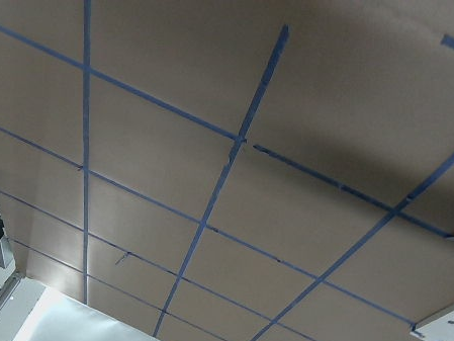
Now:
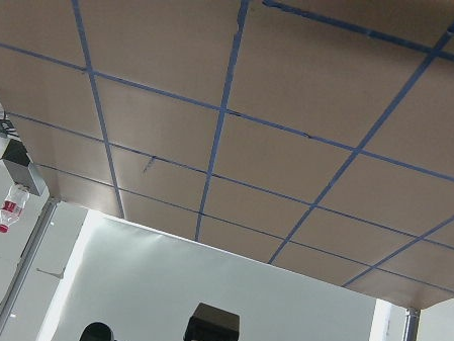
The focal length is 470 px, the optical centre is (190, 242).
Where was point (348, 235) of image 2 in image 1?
out of view
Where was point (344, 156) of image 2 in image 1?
[307, 283]
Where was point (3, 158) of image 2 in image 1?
out of view
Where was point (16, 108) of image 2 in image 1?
[4, 187]
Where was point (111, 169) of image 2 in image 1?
[84, 256]
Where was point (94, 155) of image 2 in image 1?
[70, 241]
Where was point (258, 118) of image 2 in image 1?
[234, 237]
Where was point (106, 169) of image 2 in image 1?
[79, 255]
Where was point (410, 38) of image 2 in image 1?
[375, 197]
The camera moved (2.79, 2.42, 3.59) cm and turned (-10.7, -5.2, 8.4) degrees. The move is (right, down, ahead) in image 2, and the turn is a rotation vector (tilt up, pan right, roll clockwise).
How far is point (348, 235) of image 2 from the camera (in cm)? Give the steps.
Same point in image 1: out of view, so can't triangulate
Depth ~ 111.7 cm
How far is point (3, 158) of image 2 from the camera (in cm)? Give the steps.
Same point in image 1: out of view, so can't triangulate
Depth ~ 133.1 cm
